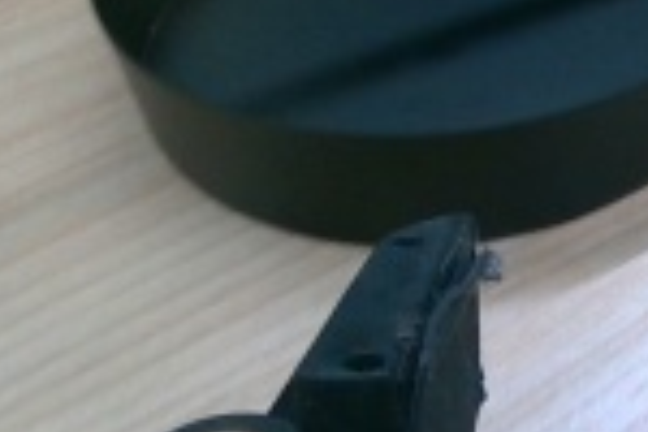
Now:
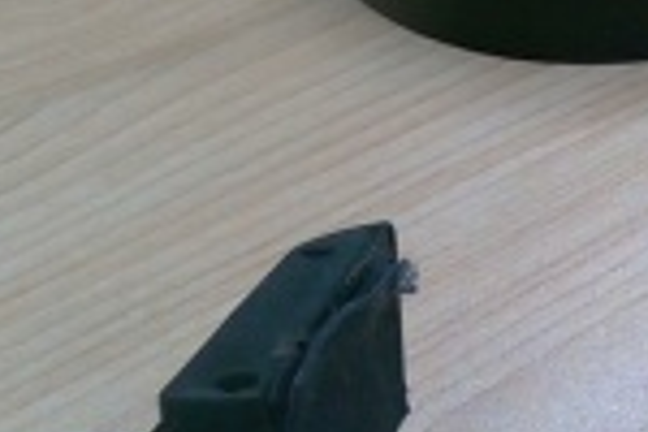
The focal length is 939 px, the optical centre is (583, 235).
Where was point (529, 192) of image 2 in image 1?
hidden
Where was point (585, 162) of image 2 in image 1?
hidden
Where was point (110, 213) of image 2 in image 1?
out of view
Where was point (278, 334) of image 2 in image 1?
on the gripper
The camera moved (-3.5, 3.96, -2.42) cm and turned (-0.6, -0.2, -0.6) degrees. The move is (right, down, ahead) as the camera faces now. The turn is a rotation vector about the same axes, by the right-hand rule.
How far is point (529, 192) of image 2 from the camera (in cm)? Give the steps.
Match in image 1: hidden, so can't triangulate
Depth by eye: about 18.9 cm
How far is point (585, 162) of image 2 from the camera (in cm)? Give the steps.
Match in image 1: hidden, so can't triangulate
Depth by eye: about 19.5 cm
